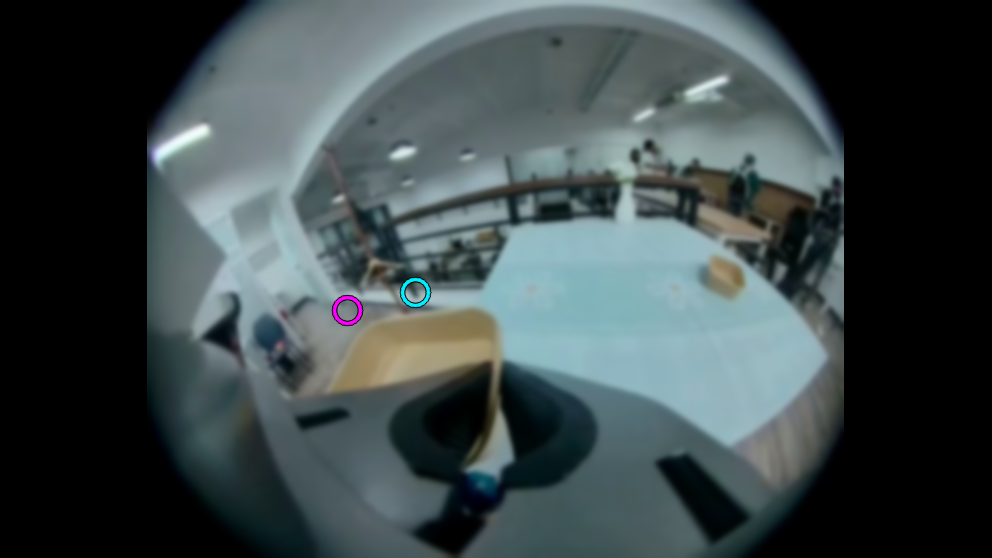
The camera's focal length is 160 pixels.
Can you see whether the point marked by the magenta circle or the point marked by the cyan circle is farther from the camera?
point marked by the magenta circle

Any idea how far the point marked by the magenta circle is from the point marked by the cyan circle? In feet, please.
5.5

